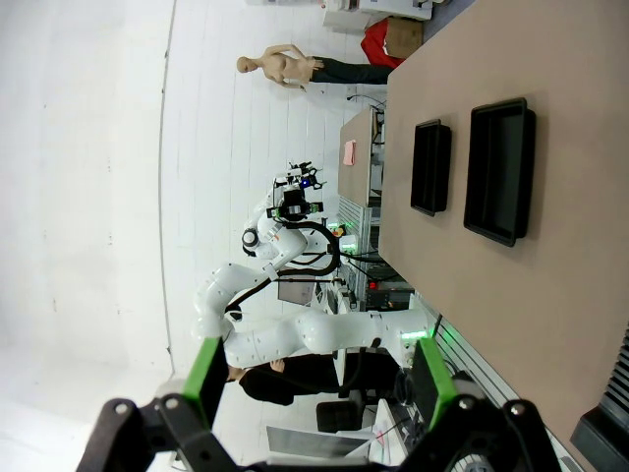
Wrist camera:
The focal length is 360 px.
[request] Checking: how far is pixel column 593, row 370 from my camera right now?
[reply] 26.2 centimeters
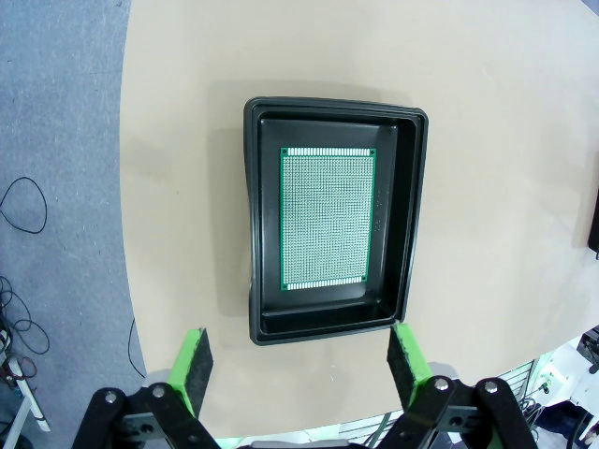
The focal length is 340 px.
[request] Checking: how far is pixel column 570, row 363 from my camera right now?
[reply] 64.2 centimeters
